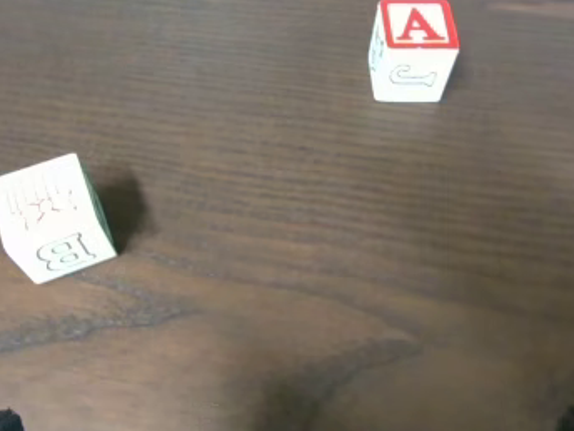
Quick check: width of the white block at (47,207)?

3.3 cm

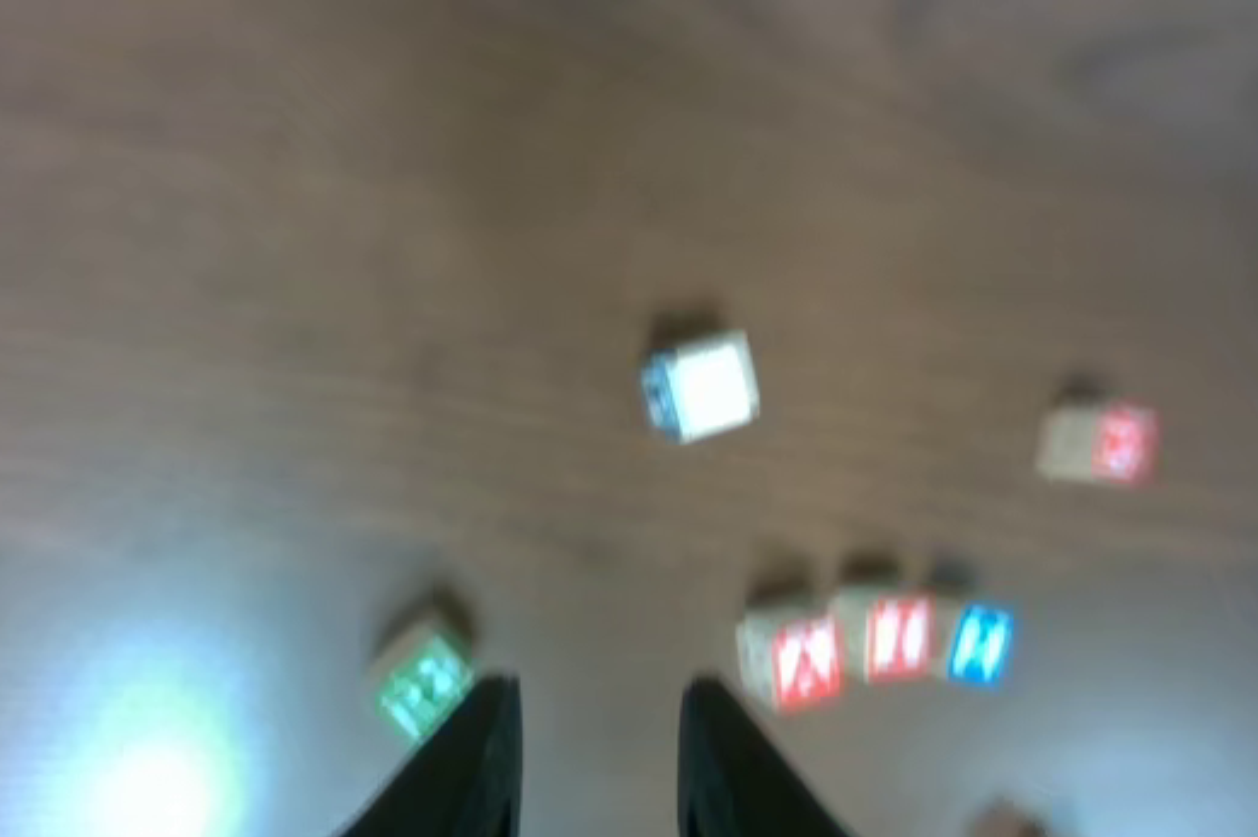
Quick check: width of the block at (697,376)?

4.4 cm

